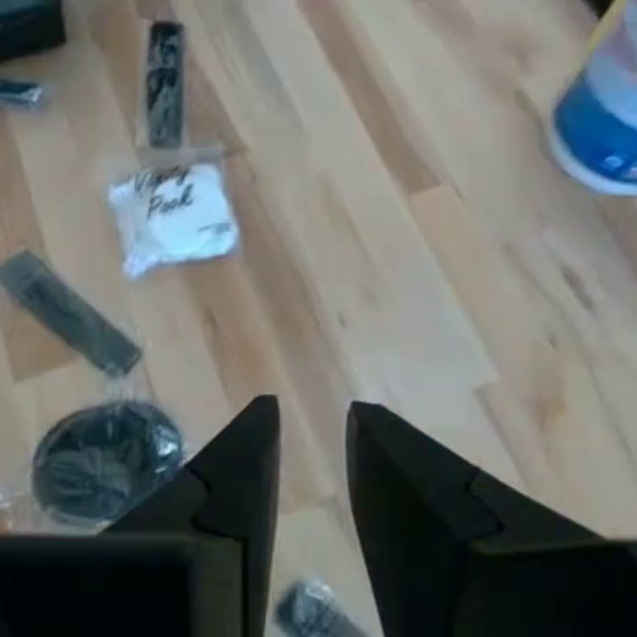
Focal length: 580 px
> Which gripper side, right or left, should face away from the dark disc for a sideways push, as the camera sees it?
right
> Suppose I mirror this picture across its horizontal axis. Would the dark disc then appear on the left or right?
left
